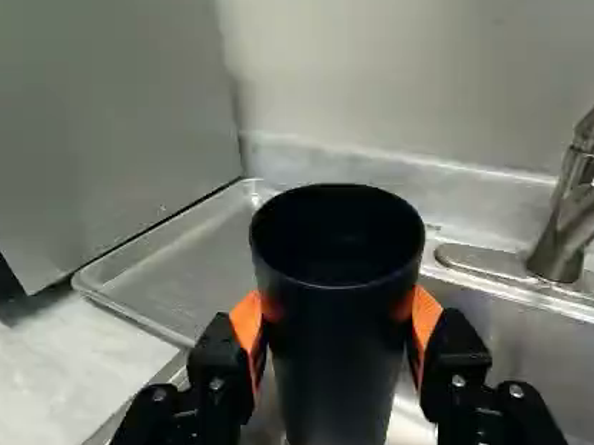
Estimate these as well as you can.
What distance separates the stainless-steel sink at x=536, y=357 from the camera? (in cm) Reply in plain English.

The depth of the stainless-steel sink at x=536, y=357 is 36.5 centimeters.

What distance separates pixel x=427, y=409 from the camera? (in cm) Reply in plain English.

The depth of pixel x=427, y=409 is 12.4 centimeters.

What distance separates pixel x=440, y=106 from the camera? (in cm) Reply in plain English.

The depth of pixel x=440, y=106 is 45.5 centimeters.

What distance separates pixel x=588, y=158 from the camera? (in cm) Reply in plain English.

The depth of pixel x=588, y=158 is 29.3 centimeters.

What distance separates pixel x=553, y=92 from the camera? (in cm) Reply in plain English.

The depth of pixel x=553, y=92 is 38.1 centimeters.

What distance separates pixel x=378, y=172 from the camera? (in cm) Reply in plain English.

The depth of pixel x=378, y=172 is 51.9 centimeters.

